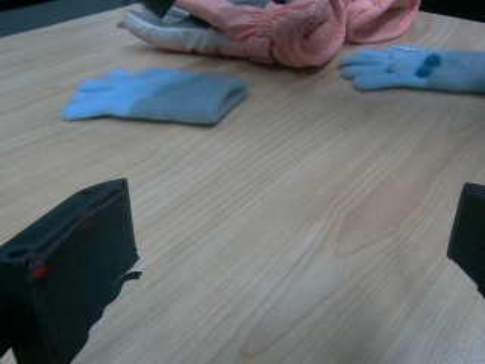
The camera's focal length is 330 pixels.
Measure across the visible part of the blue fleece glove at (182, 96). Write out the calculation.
Physical span ≈ 13.3 cm
Opposite edges: (77, 93), (242, 98)
Span in pixels = √((242 − 77)² + (98 − 93)²) = 165 px
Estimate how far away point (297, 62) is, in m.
0.270
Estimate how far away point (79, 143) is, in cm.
21.9
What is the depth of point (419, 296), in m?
0.130
